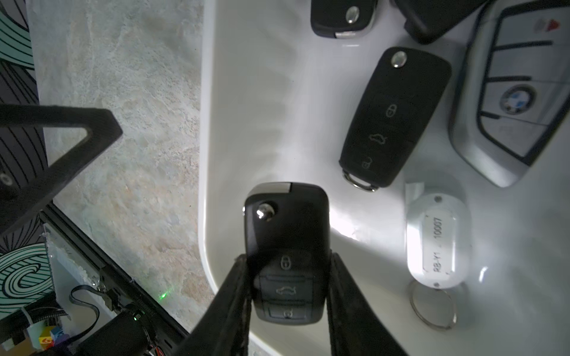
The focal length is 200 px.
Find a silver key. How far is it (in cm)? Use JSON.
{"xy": [518, 92], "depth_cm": 8.5}
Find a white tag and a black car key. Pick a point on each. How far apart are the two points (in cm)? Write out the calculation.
White tag: pixel (438, 240), depth ~ 10.9 cm
Black car key: pixel (286, 234), depth ~ 8.6 cm
Gap across the image ~ 8.3 cm
Depth gap = 10.9 - 8.6 = 2.3 cm
Total distance = sqrt(gap across the image**2 + depth gap**2) = sqrt(8.3**2 + 2.3**2) = 8.6 cm
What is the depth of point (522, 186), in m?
0.09
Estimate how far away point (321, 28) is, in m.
0.10
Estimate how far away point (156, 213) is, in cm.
21.5
